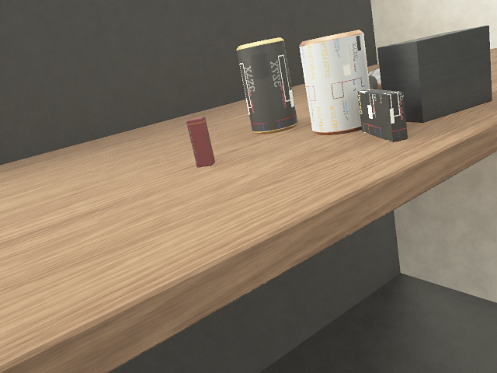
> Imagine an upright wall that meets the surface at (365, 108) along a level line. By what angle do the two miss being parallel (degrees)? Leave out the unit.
0
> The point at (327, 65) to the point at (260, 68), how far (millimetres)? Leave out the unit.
117
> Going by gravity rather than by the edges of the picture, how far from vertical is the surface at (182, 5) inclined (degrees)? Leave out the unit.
0
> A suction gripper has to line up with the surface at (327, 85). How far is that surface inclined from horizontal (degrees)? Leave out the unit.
90
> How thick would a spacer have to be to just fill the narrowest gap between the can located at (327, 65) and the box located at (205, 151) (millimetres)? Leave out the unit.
129
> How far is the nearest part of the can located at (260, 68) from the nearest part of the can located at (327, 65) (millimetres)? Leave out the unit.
51
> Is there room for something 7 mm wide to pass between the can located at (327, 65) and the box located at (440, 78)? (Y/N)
Y
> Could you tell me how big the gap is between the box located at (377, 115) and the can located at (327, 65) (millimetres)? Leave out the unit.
8
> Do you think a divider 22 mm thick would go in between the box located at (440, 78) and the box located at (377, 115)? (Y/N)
Y
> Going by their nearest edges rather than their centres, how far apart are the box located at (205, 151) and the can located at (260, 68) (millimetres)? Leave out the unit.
132
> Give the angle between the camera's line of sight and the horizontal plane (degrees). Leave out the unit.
16
